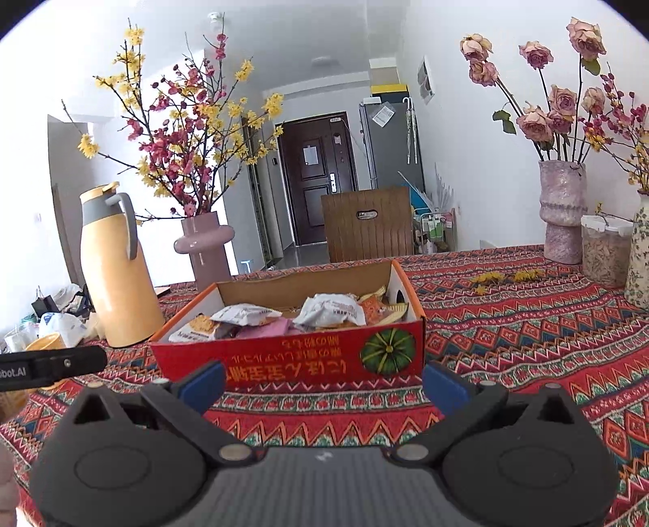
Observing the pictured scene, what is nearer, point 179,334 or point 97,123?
point 179,334

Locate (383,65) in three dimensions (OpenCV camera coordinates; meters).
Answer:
(0.741, -2.889, 2.983)

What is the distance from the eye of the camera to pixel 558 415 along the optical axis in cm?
6.1

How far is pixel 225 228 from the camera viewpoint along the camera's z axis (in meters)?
0.65

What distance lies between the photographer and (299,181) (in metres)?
4.73

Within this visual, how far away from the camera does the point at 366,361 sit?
12.07 inches

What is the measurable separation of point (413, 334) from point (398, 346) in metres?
0.02

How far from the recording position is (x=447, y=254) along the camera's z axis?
73.0 centimetres

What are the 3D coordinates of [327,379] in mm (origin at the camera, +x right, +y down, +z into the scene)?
(3, 95, 320)

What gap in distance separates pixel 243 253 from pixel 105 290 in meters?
2.81

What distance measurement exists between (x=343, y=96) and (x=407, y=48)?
6.729 ft

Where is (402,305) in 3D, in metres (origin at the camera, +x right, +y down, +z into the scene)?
(0.096, 0.016, 0.366)

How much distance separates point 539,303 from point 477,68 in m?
0.50

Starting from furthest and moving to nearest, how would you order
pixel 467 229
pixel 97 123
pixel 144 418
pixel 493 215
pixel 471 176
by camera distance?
1. pixel 97 123
2. pixel 467 229
3. pixel 471 176
4. pixel 493 215
5. pixel 144 418

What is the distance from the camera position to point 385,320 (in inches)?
14.29

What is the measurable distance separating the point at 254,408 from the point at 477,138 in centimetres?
158.9

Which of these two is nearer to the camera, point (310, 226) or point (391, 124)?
point (391, 124)

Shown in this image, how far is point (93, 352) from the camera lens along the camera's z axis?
6.10 inches

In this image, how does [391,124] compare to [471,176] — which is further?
[391,124]

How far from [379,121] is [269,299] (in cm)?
291.7

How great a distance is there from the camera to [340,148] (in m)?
4.49

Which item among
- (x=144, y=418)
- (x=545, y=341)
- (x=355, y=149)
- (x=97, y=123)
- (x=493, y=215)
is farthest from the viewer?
(x=355, y=149)

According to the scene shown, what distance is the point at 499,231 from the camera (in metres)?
1.22
